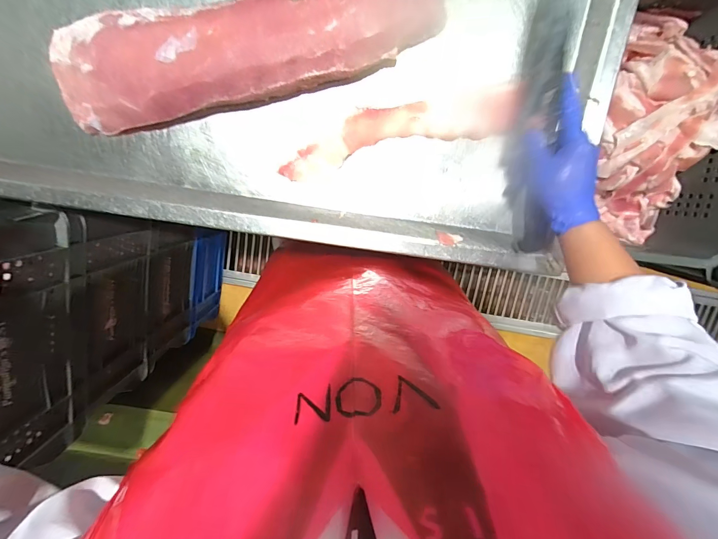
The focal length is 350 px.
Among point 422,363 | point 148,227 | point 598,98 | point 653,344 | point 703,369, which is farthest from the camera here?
point 148,227

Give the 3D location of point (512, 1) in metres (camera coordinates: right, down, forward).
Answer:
(0.199, -0.346, 0.453)

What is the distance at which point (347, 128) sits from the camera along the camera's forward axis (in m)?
0.490

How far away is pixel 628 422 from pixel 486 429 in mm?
183

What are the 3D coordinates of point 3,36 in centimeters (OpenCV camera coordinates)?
(-49.1, -32.1, 48.3)

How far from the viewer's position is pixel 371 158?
497mm

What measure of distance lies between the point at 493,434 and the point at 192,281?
1.116 metres

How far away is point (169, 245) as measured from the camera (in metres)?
1.008

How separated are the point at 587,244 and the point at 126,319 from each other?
0.948 m

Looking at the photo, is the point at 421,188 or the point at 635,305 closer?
the point at 635,305

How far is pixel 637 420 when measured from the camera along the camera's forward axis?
0.290 m

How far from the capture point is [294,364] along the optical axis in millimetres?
268

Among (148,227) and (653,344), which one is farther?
(148,227)

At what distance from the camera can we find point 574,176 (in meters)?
0.386

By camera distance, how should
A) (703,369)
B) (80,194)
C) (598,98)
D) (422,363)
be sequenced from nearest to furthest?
(422,363)
(703,369)
(598,98)
(80,194)

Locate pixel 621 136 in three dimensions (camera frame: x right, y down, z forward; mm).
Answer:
(491, -249, 654)

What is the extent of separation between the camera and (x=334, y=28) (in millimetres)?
414

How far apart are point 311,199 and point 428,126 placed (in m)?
0.196

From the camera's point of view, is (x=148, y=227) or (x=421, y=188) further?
(x=148, y=227)

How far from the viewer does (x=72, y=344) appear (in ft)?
2.218

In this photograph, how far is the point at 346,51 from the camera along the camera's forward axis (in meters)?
0.428

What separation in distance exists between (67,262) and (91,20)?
401 mm

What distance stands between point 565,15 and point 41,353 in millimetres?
920
